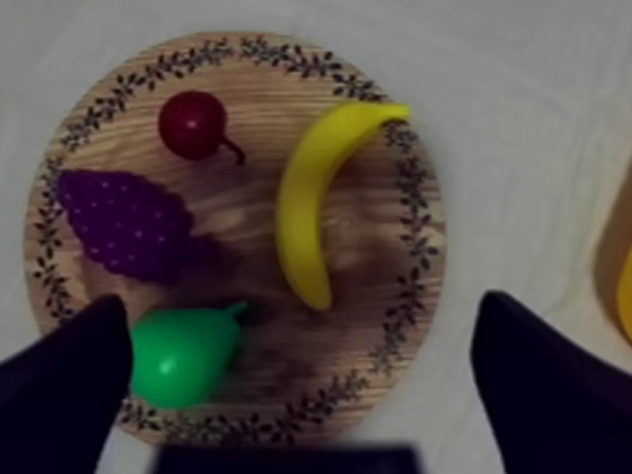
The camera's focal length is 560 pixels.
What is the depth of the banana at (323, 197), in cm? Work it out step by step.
Real span ≈ 12.7 cm
Edges: (288, 282), (364, 102)
Apparent span = sqrt((364 - 288)^2 + (282 - 102)^2) = 195 px
Depth = focal length * real span / apparent span = 560 * 12.7 / 195 = 36.5 cm
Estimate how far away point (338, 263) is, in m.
0.377
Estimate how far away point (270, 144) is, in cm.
38.6
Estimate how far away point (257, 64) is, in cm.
38.5
